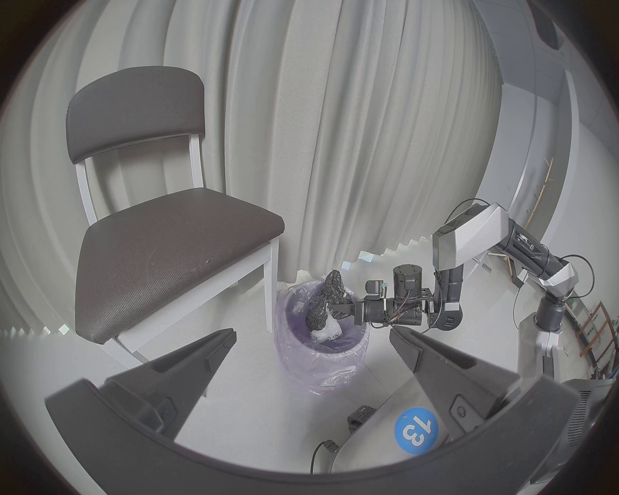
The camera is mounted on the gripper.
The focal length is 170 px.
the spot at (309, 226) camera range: 27 inches.
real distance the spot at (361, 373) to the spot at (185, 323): 26 inches.
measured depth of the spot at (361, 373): 19 inches.
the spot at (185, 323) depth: 20 inches.
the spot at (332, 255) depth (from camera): 30 inches.
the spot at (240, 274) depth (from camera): 12 inches.
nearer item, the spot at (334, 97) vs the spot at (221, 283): The spot at (221, 283).
